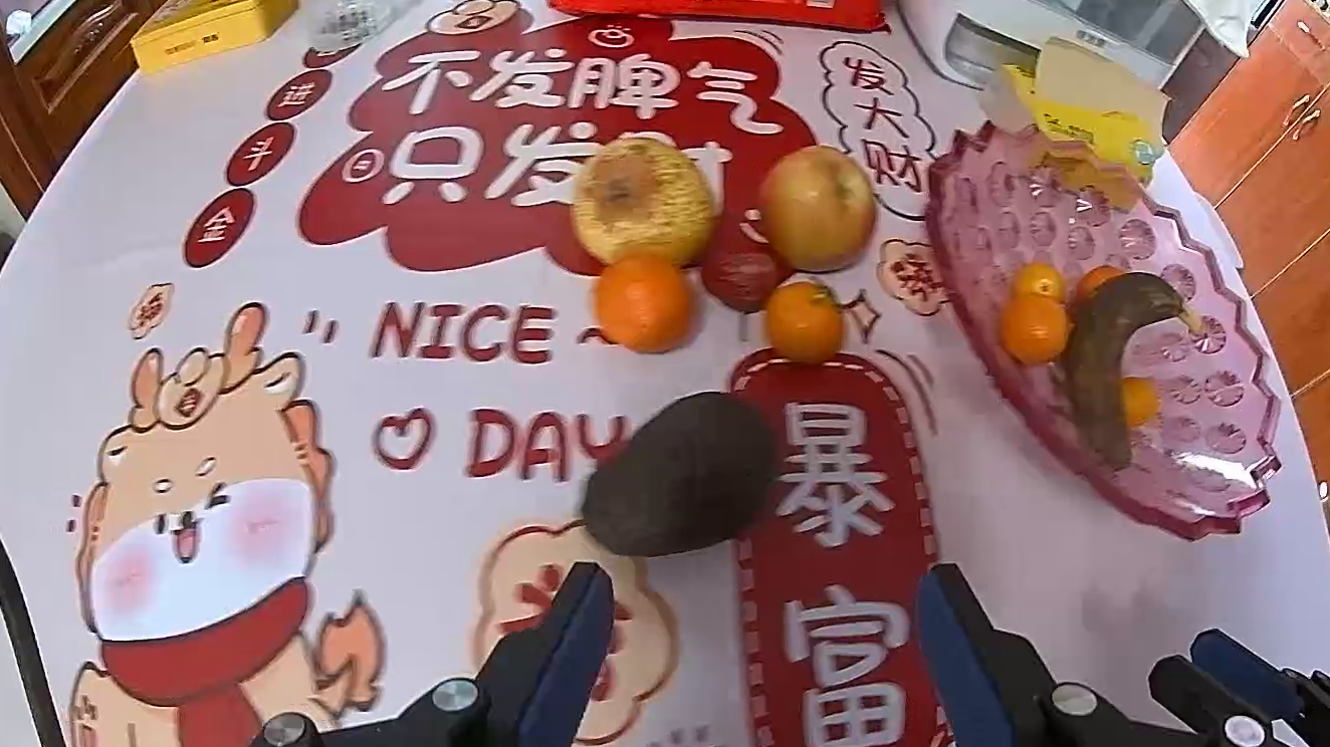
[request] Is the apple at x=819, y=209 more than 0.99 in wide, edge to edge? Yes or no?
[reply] yes
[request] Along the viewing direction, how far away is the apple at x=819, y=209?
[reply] approx. 29.1 cm
